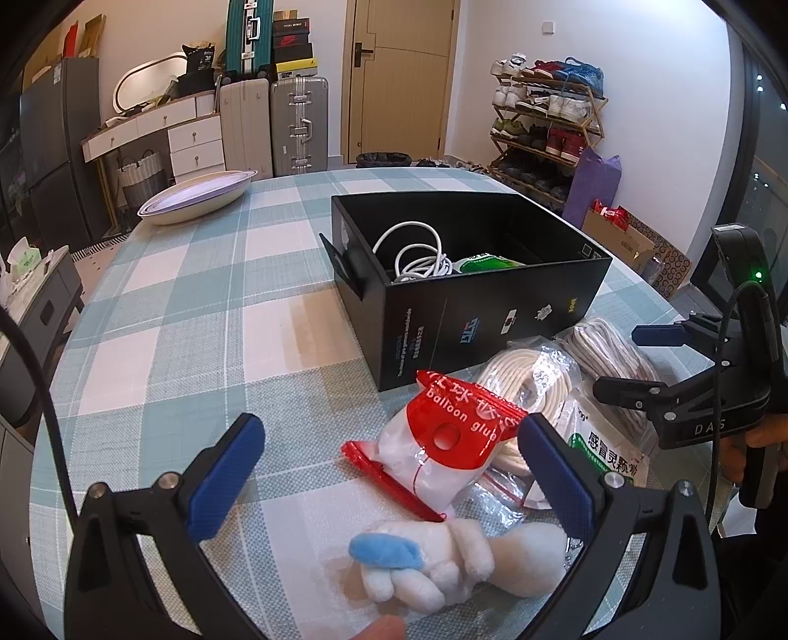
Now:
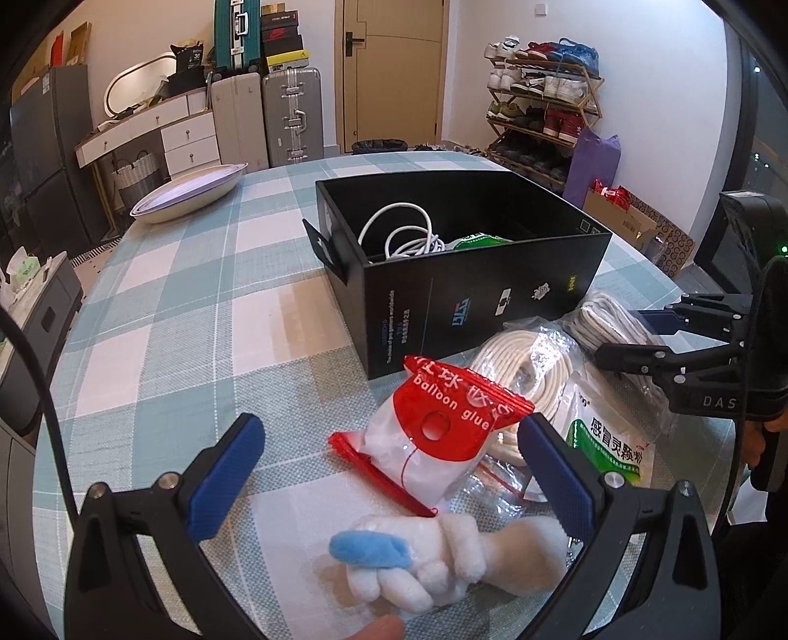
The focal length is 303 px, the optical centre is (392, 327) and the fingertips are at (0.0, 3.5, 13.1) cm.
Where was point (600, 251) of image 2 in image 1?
[600, 275]
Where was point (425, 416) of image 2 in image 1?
[436, 427]
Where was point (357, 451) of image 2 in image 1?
[370, 459]
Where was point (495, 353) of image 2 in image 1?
[499, 369]
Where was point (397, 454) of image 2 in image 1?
[409, 462]
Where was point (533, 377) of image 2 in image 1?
[535, 393]
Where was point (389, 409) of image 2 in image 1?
[403, 420]
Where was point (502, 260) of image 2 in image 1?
[509, 283]
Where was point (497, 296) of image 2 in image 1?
[503, 316]
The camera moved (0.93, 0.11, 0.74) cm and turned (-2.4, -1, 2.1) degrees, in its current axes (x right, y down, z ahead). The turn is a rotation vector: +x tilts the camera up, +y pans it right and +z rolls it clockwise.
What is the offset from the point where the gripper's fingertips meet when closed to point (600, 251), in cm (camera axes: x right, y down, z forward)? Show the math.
Same point in image 1: (600, 275)
Lens distortion: too large to triangulate
Estimated depth ≈ 16.8 cm
Right of the camera ≈ 14.4 cm
Down from the camera ≈ -5.2 cm
From the fingertips = (right, down, depth) − fingertips = (14.4, -5.2, 16.8) − (0.0, 3.5, 13.1) = (14.4, -8.7, 3.7) cm
Would the fingertips close on that exact spot? no
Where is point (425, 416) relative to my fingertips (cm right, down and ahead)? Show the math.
Same point in image 1: (436, 427)
Lens distortion: too large to triangulate
Estimated depth ≈ 11.8 cm
Right of the camera = (x − centre x) × depth ÷ focal length = (425 − 392) × 11.8 ÷ 303 = 1.3 cm
Down from the camera = (y − centre y) × depth ÷ focal length = (416 − 327) × 11.8 ÷ 303 = 3.5 cm
From the fingertips = (right, down, depth) − fingertips = (1.3, 3.5, 11.8) − (0.0, 3.5, 13.1) = (1.3, 0.0, -1.3) cm
Would the fingertips close on that exact spot? yes
